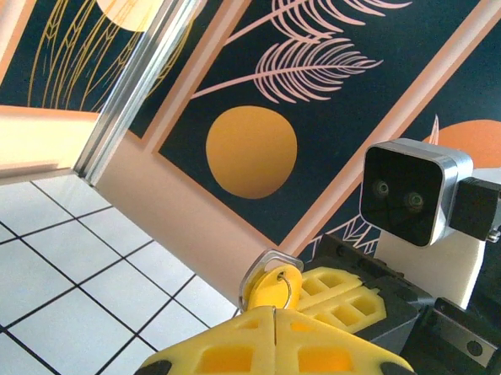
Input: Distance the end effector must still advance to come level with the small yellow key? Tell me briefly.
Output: Something like 1.9 centimeters.
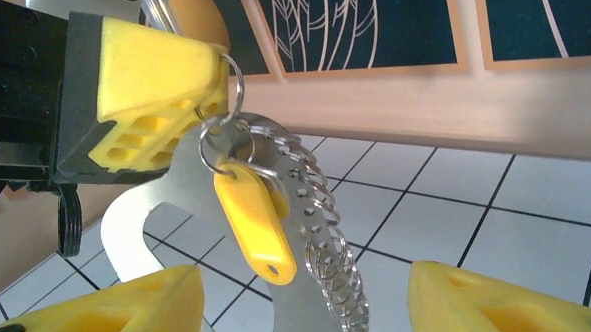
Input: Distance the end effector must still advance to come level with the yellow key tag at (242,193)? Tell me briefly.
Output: Something like 3.6 centimeters.
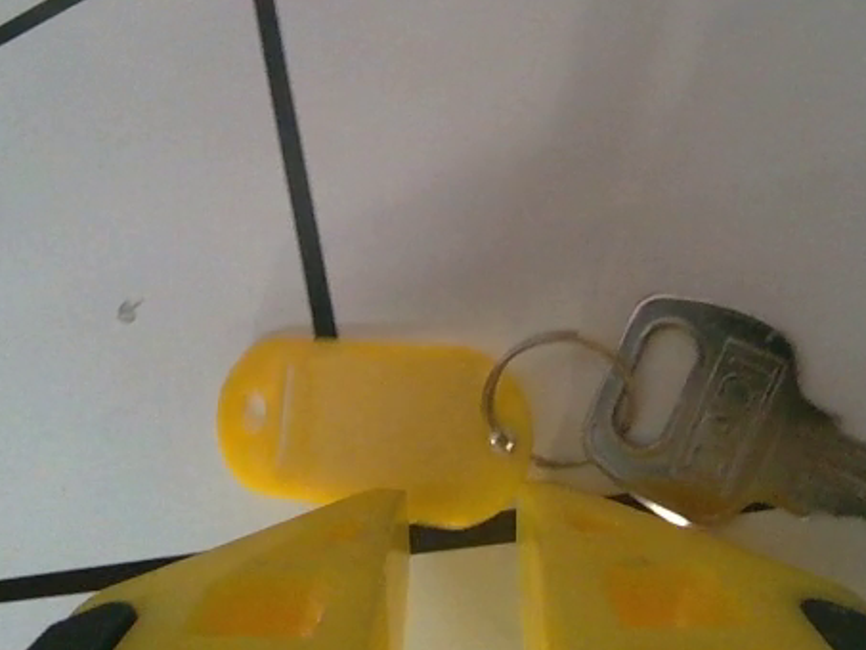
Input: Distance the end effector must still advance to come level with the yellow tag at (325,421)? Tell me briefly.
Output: Something like 1.3 centimeters.
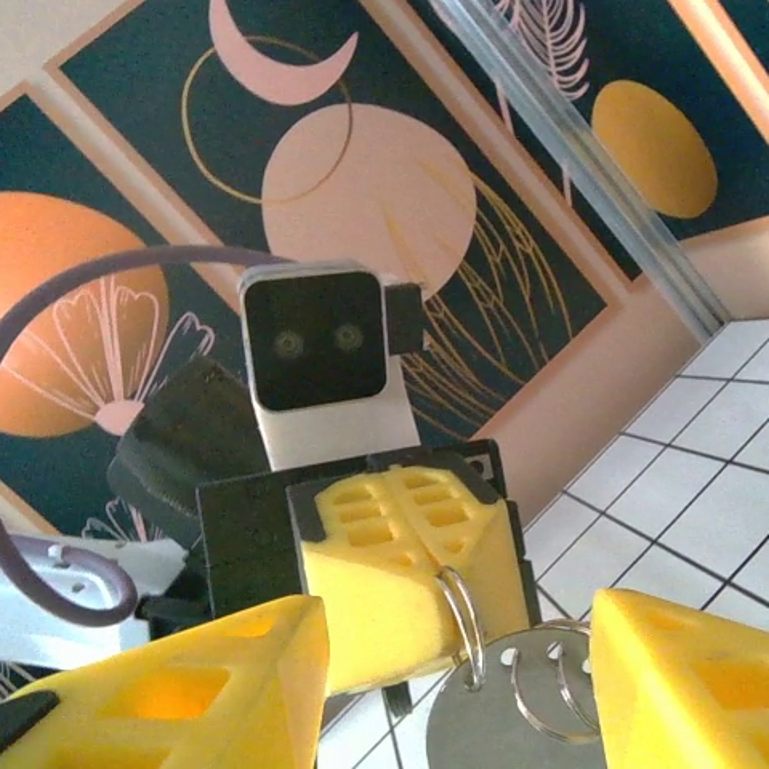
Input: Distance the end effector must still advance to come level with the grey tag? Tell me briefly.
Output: Something like 1.1 centimeters.
